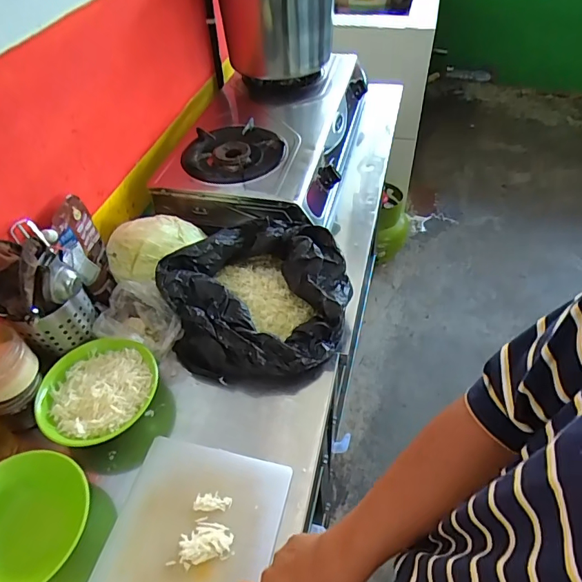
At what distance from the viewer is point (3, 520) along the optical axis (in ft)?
1.818

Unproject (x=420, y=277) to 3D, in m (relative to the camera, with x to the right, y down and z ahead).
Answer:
(0.531, -0.055, 1.853)

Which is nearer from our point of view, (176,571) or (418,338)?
(176,571)

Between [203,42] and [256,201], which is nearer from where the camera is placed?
[256,201]

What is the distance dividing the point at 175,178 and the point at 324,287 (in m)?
0.401

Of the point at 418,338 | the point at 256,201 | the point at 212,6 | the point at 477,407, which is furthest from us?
the point at 418,338

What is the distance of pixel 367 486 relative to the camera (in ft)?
4.397

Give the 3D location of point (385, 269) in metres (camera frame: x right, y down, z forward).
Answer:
(0.390, -0.087, 1.879)

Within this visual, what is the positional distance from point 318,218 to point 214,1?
23.39 inches

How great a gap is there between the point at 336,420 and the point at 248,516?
46.3 centimetres

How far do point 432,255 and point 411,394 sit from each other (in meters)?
0.683

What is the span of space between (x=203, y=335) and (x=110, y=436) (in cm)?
18.9

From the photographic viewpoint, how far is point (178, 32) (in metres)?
1.025

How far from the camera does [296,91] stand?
3.697ft

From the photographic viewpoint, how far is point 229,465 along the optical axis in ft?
2.062

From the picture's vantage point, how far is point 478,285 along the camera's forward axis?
183.8cm

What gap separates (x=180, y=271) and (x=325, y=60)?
0.724 metres

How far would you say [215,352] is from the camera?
27.21 inches

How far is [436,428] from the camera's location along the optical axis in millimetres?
409

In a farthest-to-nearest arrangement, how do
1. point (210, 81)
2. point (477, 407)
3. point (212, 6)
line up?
point (210, 81), point (212, 6), point (477, 407)

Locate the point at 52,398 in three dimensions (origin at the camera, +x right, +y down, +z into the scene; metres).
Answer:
(-0.349, 0.157, 0.663)

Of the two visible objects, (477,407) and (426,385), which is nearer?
(477,407)

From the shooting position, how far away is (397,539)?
409mm
